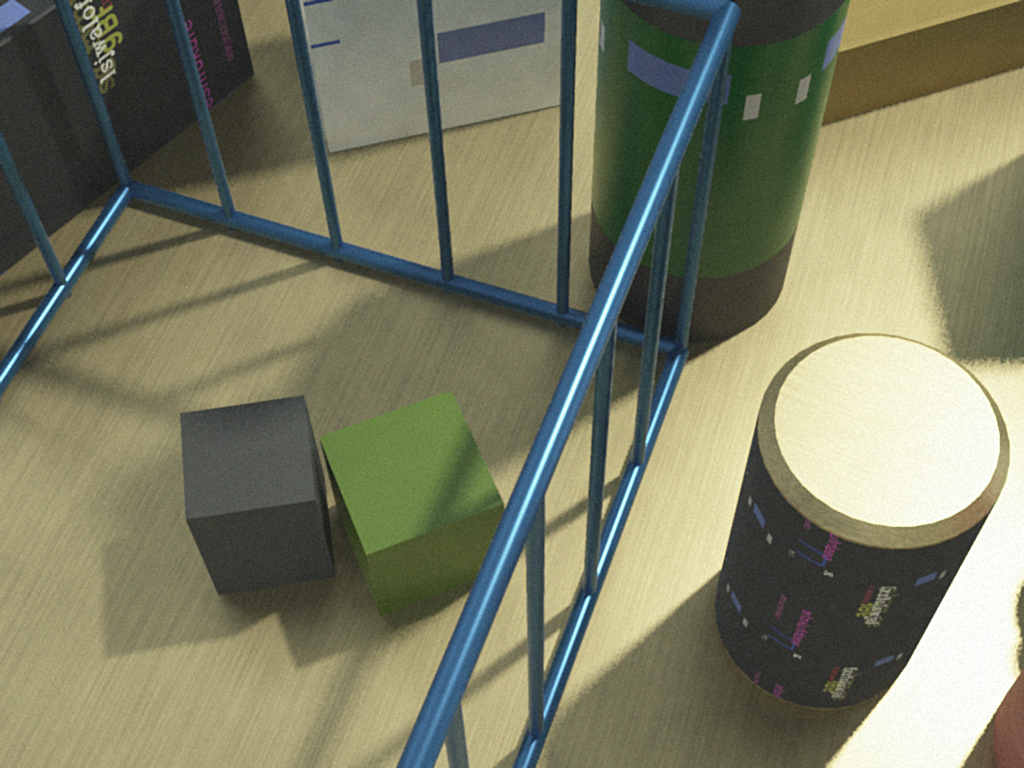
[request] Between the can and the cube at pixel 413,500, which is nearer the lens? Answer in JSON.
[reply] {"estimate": "can"}
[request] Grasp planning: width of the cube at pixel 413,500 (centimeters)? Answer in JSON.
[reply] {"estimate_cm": 5.0}
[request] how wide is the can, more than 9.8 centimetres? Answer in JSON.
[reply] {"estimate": false}
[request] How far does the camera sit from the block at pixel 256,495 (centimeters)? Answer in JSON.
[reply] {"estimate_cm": 45.5}
